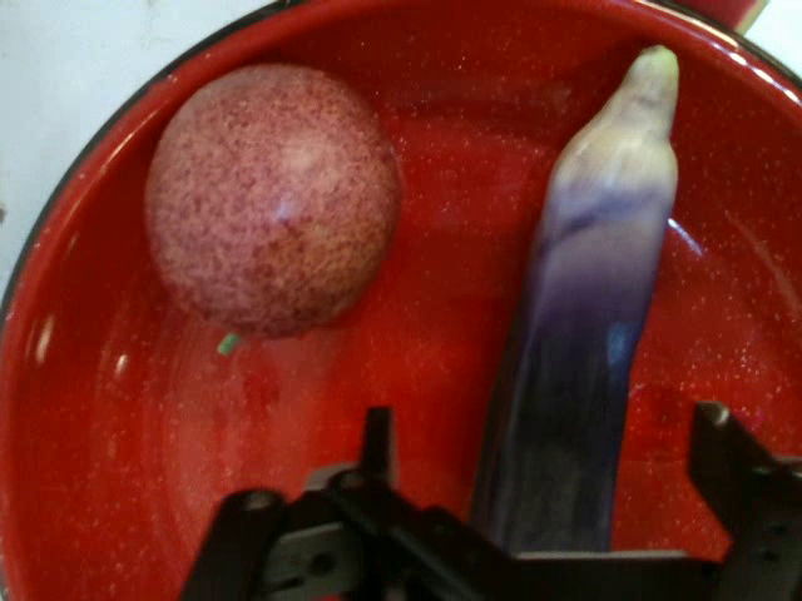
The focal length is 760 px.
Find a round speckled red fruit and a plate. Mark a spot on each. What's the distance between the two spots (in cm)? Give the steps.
Round speckled red fruit: pixel (270, 200), depth ≈ 16.6 cm
Plate: pixel (100, 476), depth ≈ 22.0 cm
Difference in the image plane ≈ 9.3 cm
Depth difference = 22.0 − 16.6 = 5.4 cm
Distance = √(difference in the image plane² + depth difference²) = √(9.3² + 5.4²) = 10.8 cm
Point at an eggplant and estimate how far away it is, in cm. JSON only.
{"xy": [577, 363], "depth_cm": 18.4}
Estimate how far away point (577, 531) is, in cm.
18.7
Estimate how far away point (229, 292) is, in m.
0.172
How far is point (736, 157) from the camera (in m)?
0.195
